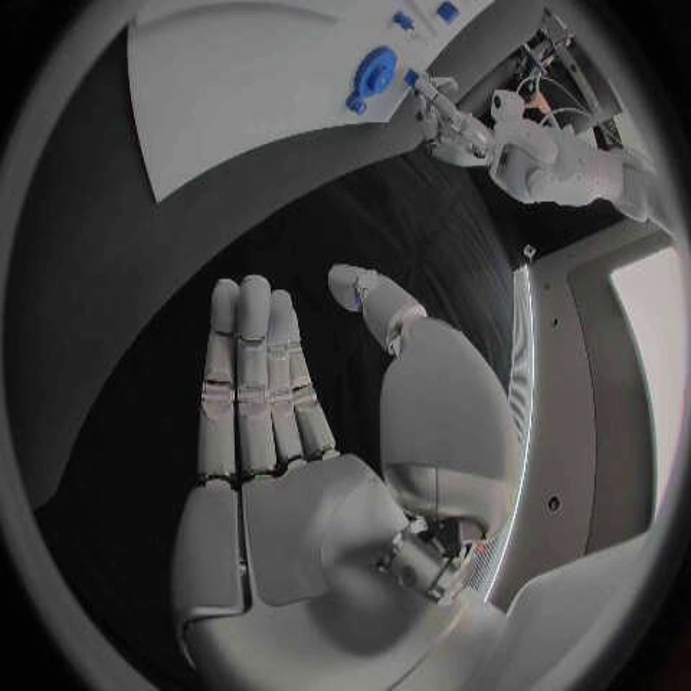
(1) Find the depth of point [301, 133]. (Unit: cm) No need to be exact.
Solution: 18
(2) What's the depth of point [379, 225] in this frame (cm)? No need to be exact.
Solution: 84
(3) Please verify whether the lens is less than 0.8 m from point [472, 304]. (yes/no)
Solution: No
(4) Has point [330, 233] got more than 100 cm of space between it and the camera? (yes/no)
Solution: No
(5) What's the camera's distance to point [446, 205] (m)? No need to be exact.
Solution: 1.31
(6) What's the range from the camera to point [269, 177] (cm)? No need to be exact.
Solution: 21
